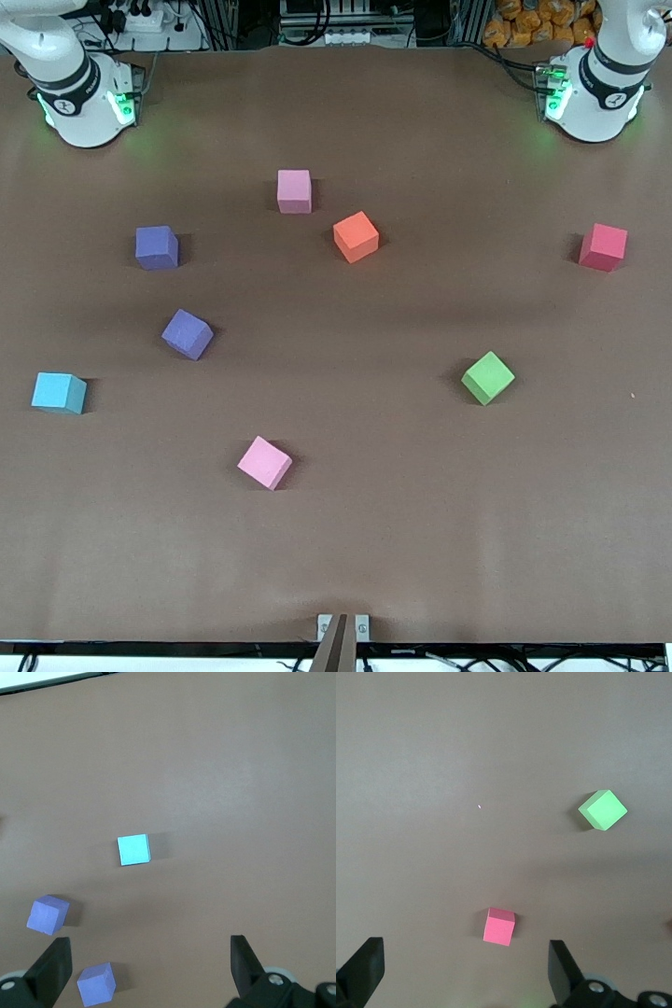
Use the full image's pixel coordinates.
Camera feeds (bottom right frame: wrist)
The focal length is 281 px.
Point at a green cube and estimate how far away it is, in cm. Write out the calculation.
Pixel: (603, 810)
Endpoints: (589, 822), (616, 797)
Span in pixels = sqrt((616 - 589)**2 + (822 - 797)**2) = 37 px
Physical span ~ 7.3 cm
Distance = focal length * physical span / span in pixels = 281 * 7.3 / 37 = 55.4 cm
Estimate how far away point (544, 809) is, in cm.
63.2
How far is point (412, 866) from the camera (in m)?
0.668
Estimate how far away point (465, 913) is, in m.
0.684
